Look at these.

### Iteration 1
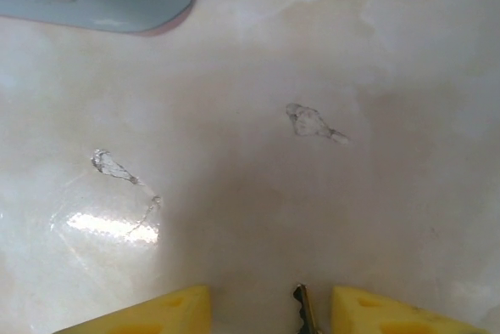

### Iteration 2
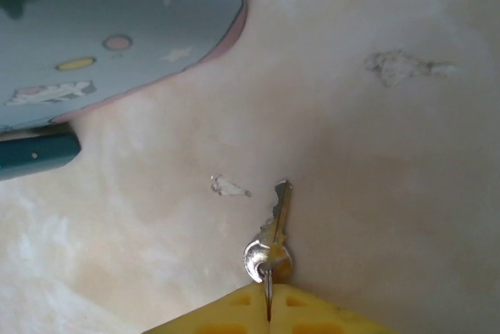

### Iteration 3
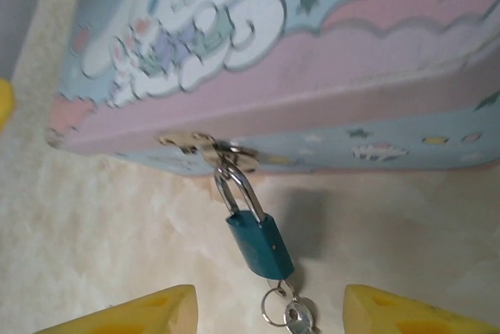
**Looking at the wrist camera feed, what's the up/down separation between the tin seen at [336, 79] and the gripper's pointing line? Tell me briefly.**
Roughly 0.062m up.

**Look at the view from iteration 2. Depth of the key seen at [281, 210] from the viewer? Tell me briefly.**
It's about 0.088m away.

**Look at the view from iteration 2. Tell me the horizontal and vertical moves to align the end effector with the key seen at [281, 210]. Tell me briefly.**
I'd say 0.003m right and 0.026m up.

